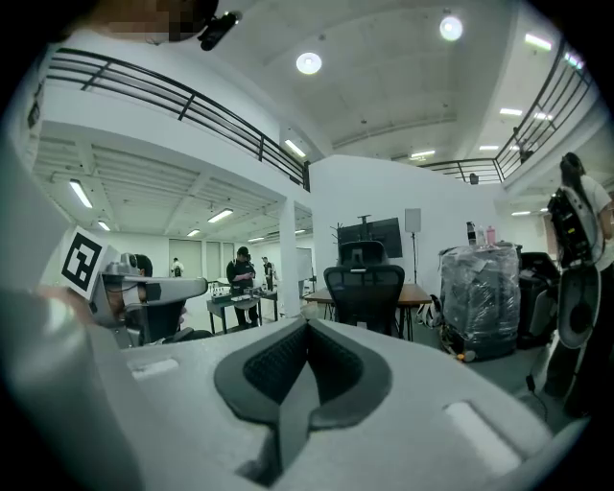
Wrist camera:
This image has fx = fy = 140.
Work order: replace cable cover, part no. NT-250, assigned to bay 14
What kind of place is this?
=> It is a large white indoor workspace with a railed upper level.
How far does the camera sit from the surface at x=367, y=181 (m)? Just the number.
=> 2.81
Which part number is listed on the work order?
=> NT-250
quick q: the standing person located at x=240, y=273 under 3.4 metres from the cam? (yes/no)
=> Yes.
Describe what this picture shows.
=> A wide fisheye view from a gripper shows a white, high-ceilinged workspace with people, tables, a black mesh chair, a screen and a plastic-wrapped stack of items.
What distance separates the black office chair located at x=367, y=285 from the camera (m)? Just the number.
=> 0.84
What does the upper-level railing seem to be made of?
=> Black-painted metal
